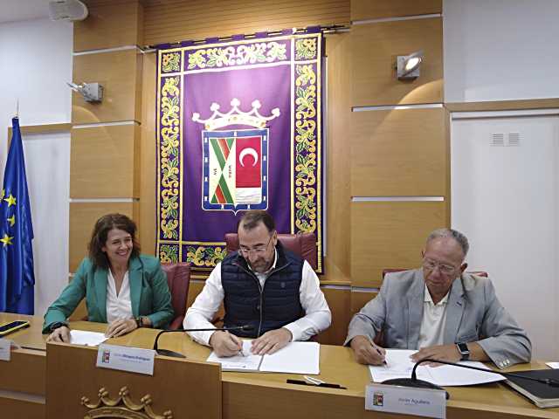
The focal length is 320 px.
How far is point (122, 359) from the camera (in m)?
1.060
